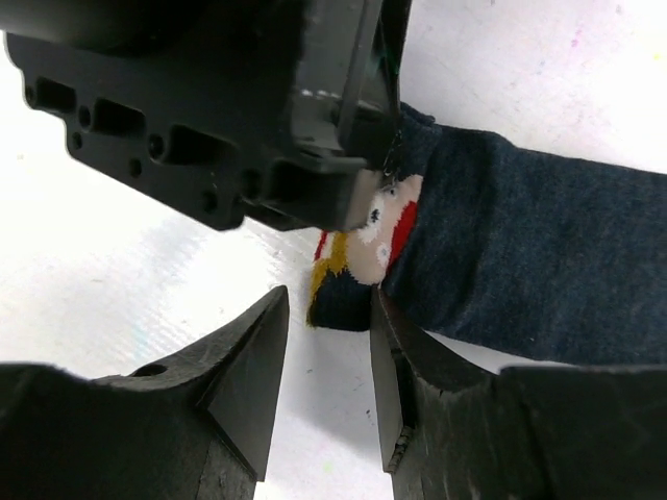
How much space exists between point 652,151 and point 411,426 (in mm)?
162

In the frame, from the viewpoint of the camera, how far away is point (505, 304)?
0.512 feet

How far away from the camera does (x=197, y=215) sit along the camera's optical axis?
67 millimetres

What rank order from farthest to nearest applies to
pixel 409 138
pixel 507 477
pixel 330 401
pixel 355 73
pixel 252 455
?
pixel 330 401 → pixel 409 138 → pixel 252 455 → pixel 355 73 → pixel 507 477

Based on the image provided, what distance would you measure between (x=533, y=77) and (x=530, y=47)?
12mm

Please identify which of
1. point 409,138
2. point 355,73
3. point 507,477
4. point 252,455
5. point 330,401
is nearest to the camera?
point 507,477

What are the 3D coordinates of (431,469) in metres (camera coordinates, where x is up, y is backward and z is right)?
(-0.032, -0.059, 0.013)

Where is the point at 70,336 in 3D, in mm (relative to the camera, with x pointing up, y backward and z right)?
(-38, -175, -117)

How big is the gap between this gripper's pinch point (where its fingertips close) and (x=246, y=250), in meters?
0.044

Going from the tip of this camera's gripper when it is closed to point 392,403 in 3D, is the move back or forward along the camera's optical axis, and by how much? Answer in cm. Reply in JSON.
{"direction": "back", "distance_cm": 6.6}

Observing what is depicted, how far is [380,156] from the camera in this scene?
0.128m

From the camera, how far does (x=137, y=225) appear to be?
0.564 feet

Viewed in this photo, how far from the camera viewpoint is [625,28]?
15.9 cm

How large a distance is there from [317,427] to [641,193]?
15.9cm

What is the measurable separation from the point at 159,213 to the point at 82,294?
49mm

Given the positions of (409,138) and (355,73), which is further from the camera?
(409,138)

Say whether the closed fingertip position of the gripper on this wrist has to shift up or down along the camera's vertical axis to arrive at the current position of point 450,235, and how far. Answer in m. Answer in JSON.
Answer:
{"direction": "up", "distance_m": 0.023}

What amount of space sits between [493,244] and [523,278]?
1.8cm

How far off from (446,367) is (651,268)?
4.96 inches

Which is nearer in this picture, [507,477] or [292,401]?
[507,477]

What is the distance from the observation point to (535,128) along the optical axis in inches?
6.38

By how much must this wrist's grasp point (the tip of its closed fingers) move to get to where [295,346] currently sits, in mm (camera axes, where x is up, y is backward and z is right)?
(-22, -21, -14)

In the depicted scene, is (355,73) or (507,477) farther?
(355,73)

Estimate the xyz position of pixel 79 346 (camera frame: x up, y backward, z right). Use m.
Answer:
(-0.042, -0.175, -0.113)

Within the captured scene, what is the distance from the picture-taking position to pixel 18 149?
173mm

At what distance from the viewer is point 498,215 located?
0.154 metres

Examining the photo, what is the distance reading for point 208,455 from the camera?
67 millimetres
